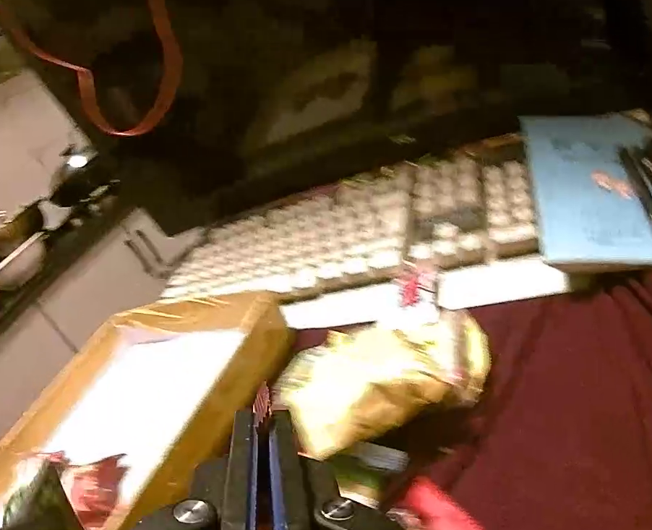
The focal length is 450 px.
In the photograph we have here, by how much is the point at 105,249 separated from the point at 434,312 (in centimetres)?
117.1

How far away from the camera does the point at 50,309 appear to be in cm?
101.6

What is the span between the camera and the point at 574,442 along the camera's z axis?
0.18 meters

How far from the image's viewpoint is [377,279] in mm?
353

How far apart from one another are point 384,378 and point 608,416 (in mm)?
117

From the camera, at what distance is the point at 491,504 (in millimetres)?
171

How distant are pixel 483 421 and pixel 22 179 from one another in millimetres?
1805

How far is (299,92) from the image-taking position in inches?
16.00

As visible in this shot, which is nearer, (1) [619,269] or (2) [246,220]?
(1) [619,269]

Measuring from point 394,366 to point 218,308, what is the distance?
0.22 m

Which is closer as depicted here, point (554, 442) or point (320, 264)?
point (554, 442)

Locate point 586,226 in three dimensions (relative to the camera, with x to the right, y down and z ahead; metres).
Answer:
(0.170, -0.028, 0.254)

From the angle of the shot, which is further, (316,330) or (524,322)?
(316,330)

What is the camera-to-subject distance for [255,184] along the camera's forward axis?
0.50 m

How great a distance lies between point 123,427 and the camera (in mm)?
338

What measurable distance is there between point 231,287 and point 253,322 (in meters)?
0.12

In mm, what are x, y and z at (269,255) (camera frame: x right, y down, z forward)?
(-54, -9, 432)

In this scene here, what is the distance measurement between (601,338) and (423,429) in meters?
0.12

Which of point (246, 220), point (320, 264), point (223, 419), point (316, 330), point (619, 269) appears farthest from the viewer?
point (246, 220)

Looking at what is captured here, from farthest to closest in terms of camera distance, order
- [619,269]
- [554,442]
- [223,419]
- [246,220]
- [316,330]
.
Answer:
[246,220] → [316,330] → [223,419] → [619,269] → [554,442]

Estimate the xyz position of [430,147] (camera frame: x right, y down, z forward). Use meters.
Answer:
(0.102, -0.112, 0.410)

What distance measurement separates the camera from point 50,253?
3.720ft

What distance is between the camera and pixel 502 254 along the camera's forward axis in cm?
30.7
